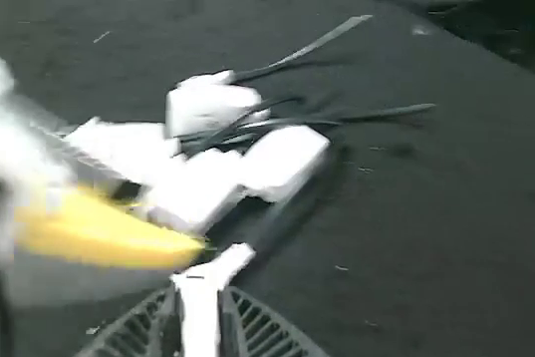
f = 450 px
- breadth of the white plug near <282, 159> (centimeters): 3.5
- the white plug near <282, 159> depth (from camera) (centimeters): 24.6
